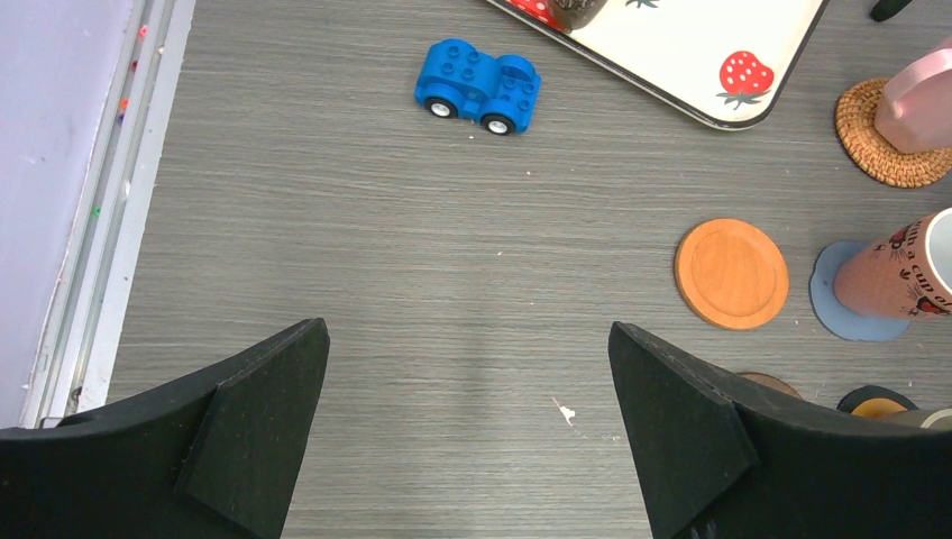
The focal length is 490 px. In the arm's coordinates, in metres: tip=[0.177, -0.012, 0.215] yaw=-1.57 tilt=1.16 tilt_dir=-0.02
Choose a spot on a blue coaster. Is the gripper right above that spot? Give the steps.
Blue coaster: at (848, 325)
Spot straight below the gripper: (452, 378)
Offset right in the picture ≈ 0.309 m
Offset up in the picture ≈ 0.042 m
Picture right, in the arm's axes = (cos(yaw), sin(yaw)) = (cos(-1.57), sin(-1.57)) = (0.001, -1.000)
Picture up, in the arm's axes = (-sin(yaw), cos(yaw)) = (1.000, 0.001)
Move = offset right * picture right + offset up * picture up = 0.309 * (0.001, -1.000) + 0.042 * (1.000, 0.001) = (0.042, -0.309) m
Target = tip + move = (0.177, -0.012) + (0.042, -0.309) = (0.219, -0.321) m
Length of the move = sqrt(0.042^2 + (-0.309)^2) = 0.312 m
Lined up (within 0.02 m)? 0.312 >= 0.02, so no
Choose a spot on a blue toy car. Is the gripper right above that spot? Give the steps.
Blue toy car: at (477, 87)
Spot straight below the gripper: (452, 378)
Offset right in the picture ≈ 0.015 m
Offset up in the picture ≈ 0.215 m
Picture right, in the arm's axes = (cos(yaw), sin(yaw)) = (cos(-1.57), sin(-1.57)) = (0.001, -1.000)
Picture up, in the arm's axes = (-sin(yaw), cos(yaw)) = (1.000, 0.001)
Move = offset right * picture right + offset up * picture up = 0.015 * (0.001, -1.000) + 0.215 * (1.000, 0.001) = (0.215, -0.015) m
Target = tip + move = (0.177, -0.012) + (0.215, -0.015) = (0.392, -0.027) m
Length of the move = sqrt(0.215^2 + (-0.015)^2) = 0.216 m
Lined up (within 0.02 m)? 0.216 >= 0.02, so no
